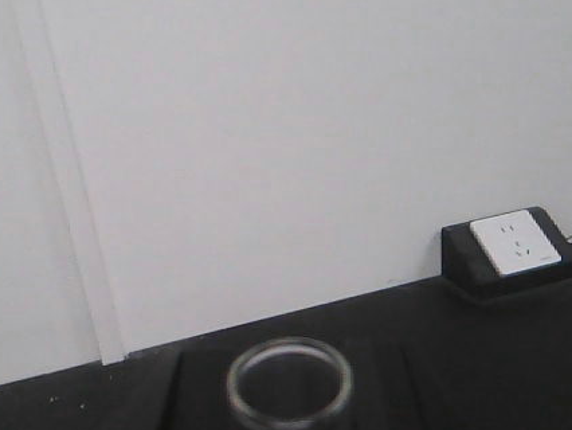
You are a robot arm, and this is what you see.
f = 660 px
how far is point (360, 429) from point (463, 264) in real life
Give it in centimeters. Format: JSON
Answer: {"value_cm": 75.7}
Compute the depth of point (298, 4) in camera coordinates. Give it in centimeters. Format: JSON
Answer: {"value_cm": 71.5}
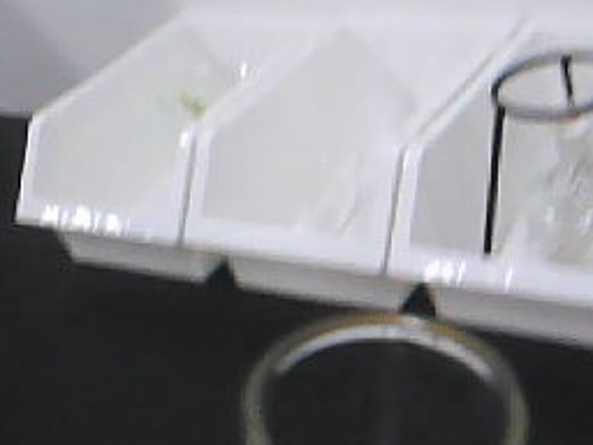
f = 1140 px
how far is point (406, 365) from point (262, 128) in real life
Give it in centimeters. Format: JSON
Answer: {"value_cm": 71.6}
Compute the depth of point (232, 168) in camera coordinates. Give it in centimeters. Format: JSON
Answer: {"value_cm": 78.4}
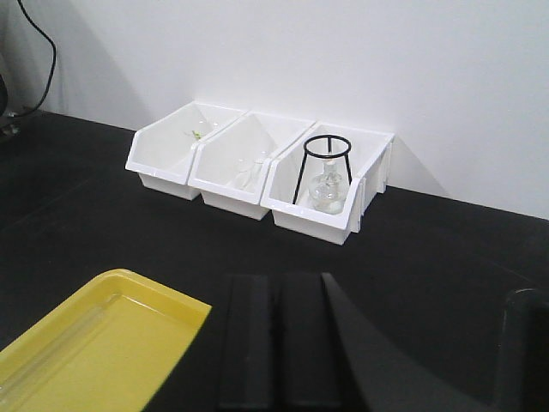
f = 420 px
how far is point (501, 308) from point (238, 124) in real life
Give it in centimeters. Format: JSON
Answer: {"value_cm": 56.3}
Compute the depth of point (72, 386) in camera coordinates. Give it in centimeters. Format: JSON
Answer: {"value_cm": 50.9}
